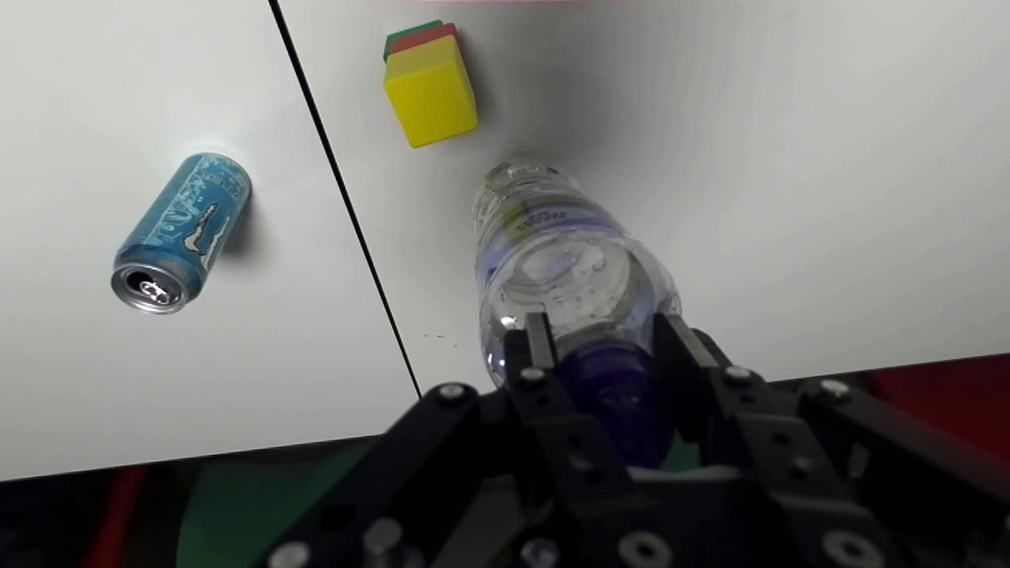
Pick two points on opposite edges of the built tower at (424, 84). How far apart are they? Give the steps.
True span ≈ 5.4 cm
Edge pixels: (387, 95), (467, 73)
Span in the image = √((467 − 387)² + (95 − 73)²) = 83 px
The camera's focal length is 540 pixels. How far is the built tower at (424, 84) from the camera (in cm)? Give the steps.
Distance = focal length × true span ÷ span in the image = 540 × 5.4 ÷ 83 = 35.1 cm
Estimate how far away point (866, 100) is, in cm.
53.8
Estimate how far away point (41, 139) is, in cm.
50.9
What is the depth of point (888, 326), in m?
0.778
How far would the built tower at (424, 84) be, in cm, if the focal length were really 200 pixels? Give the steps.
Distance = focal length × true span ÷ span in the image = 200 × 5.4 ÷ 83 = 13.0 cm
